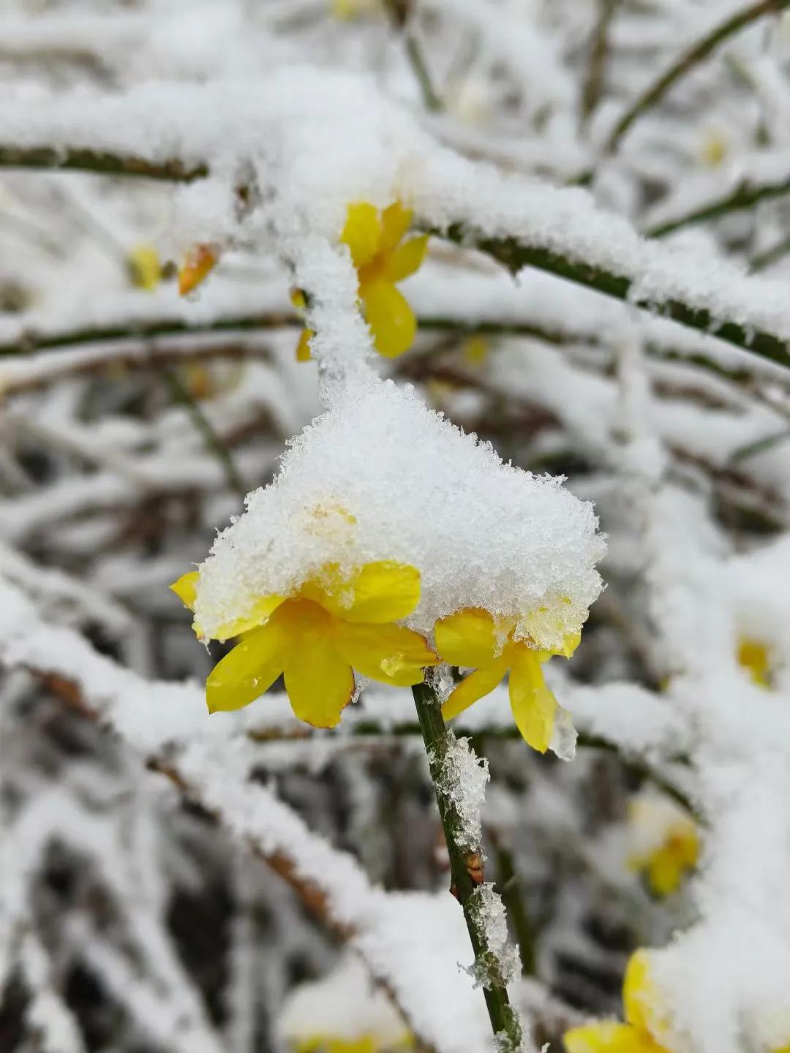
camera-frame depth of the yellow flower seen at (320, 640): 14.7 cm
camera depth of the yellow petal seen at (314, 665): 14.7 cm
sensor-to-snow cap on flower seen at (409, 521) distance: 14.5 cm
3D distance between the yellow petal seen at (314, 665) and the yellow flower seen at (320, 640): 0.3 cm
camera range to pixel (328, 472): 14.5 cm
